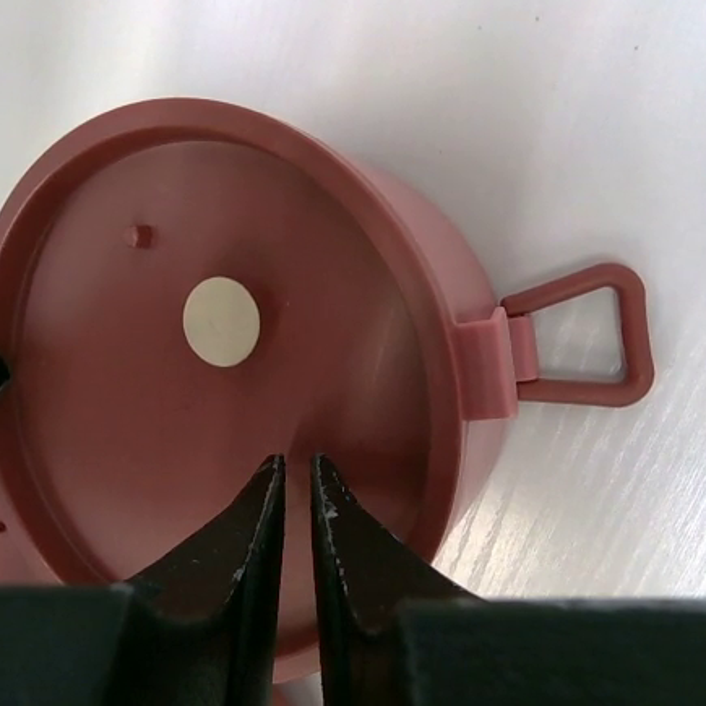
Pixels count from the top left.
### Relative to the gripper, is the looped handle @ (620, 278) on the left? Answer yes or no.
No.

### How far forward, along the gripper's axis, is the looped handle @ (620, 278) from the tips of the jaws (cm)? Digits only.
5.0

